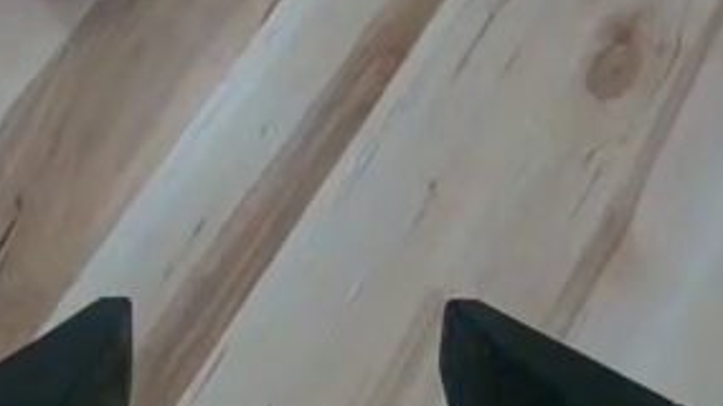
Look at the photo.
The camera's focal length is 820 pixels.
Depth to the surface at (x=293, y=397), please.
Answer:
Around 9.7 inches.
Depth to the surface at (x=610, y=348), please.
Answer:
Around 11.6 inches.
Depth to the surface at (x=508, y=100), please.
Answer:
Around 11.4 inches.
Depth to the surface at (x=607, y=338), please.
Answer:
Around 11.6 inches.
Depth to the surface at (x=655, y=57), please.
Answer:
Around 12.5 inches.
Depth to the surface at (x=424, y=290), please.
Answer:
Around 10.6 inches.
